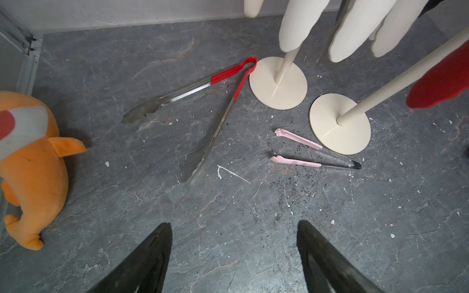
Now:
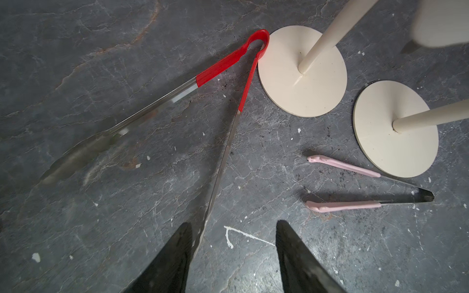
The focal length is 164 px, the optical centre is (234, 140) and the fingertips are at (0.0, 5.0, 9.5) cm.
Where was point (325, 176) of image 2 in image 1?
[286, 146]
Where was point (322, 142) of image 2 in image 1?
[287, 125]
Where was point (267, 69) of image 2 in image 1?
[254, 80]
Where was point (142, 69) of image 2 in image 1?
[180, 73]
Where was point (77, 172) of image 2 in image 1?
[136, 122]
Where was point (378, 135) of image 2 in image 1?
[326, 125]
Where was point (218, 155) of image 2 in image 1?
[218, 123]
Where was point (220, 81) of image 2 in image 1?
[225, 83]
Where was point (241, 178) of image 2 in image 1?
[231, 139]
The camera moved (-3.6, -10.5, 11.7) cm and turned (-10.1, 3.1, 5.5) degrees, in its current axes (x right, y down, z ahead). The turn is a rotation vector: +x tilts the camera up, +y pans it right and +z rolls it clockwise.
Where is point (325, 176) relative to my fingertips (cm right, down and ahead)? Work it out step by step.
In image 1: (286, 146)
Lens distortion: small
Without the rotation = (286, 146) rotated by (10.1, -3.1, -5.5) degrees = (276, 113)
Shift in y = 113 - 176 = -63 px
Pixels from centre = 113 - 140 = -27 px
Depth = (focal length · move down - pixels from centre · move ahead) / shift = (164 · (-10.5) - (-27) · 11.7) / (-63) = (-1722 - (-315.9)) / (-63) = -1406.1 / (-63) = 22.3 cm
Right of the camera ≈ 12.4 cm
Down from the camera ≈ 4.6 cm
Offset = (right, down, depth) - fingertips = (12.4, 4.6, 22.3) - (0.0, 5.0, 9.5) = (12.4, -0.4, 12.8) cm
Between the fingers? no
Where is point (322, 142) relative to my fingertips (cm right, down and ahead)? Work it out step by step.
In image 1: (287, 125)
Lens distortion: small
Without the rotation = (287, 125) rotated by (10.1, -3.1, -5.5) degrees = (276, 91)
Shift in y = 91 - 142 = -51 px
Pixels from centre = 91 - 140 = -49 px
Depth = (focal length · move down - pixels from centre · move ahead) / shift = (164 · (-10.5) - (-49) · 11.7) / (-51) = (-1722 - (-573.3)) / (-51) = -1148.7 / (-51) = 22.5 cm
Right of the camera = (x - centre x) · depth / focal length = (322 - 234) · 22.5 / 164 = 12.1 cm
Down from the camera = (y - centre y) · depth / focal length = (142 - 140) · 22.5 / 164 = 0.3 cm
Offset = (right, down, depth) - fingertips = (12.1, 0.3, 22.5) - (0.0, 5.0, 9.5) = (12.1, -4.7, 13.0) cm
Between the fingers? no
